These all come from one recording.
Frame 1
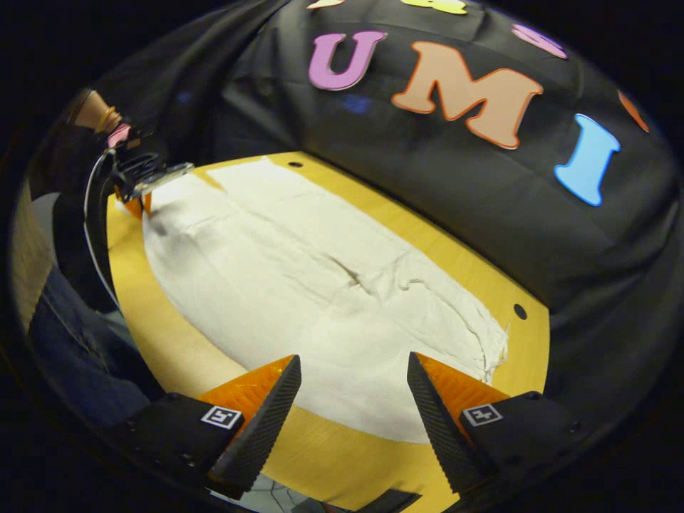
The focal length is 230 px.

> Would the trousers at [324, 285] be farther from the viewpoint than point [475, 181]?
no
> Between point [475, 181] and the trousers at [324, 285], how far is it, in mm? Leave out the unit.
479
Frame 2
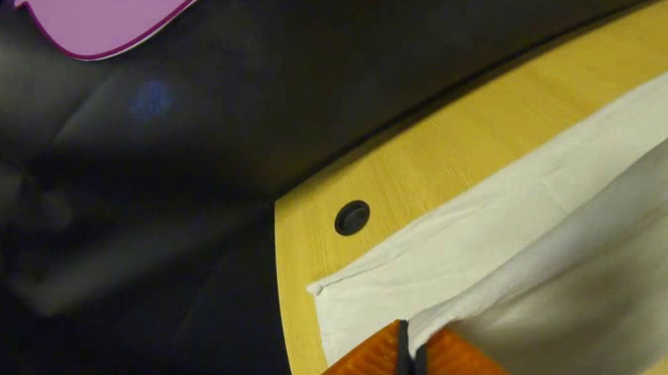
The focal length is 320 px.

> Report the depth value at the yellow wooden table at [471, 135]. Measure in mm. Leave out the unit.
360
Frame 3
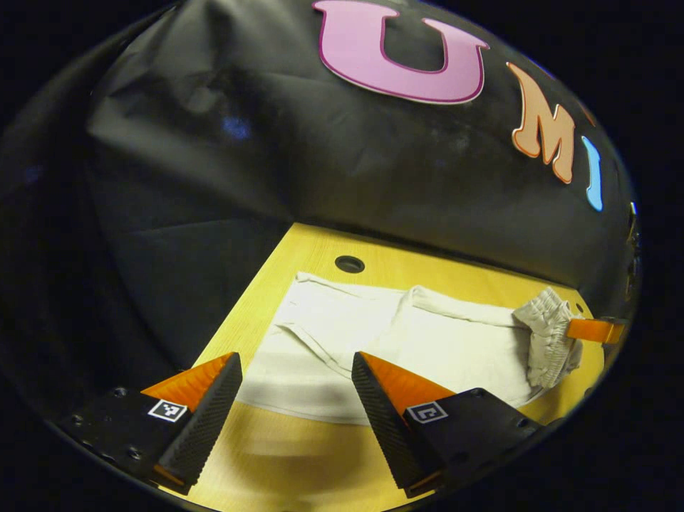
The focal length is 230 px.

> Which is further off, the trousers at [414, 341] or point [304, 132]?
point [304, 132]
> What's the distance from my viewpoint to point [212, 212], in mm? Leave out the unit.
366
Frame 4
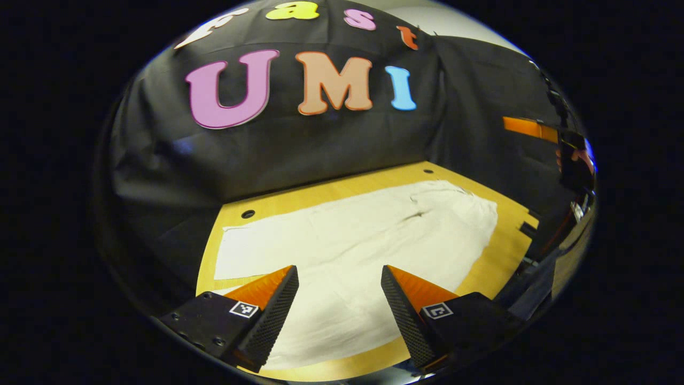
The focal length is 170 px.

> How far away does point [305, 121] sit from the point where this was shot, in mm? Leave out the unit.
510
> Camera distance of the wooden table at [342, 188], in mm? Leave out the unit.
620
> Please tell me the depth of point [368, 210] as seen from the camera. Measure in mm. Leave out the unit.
478
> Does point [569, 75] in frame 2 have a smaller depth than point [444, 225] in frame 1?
yes
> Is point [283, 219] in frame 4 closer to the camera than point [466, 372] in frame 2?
no
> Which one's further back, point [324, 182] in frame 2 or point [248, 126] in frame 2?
point [324, 182] in frame 2
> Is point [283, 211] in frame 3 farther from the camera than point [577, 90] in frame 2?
yes
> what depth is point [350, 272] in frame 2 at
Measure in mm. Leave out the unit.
338
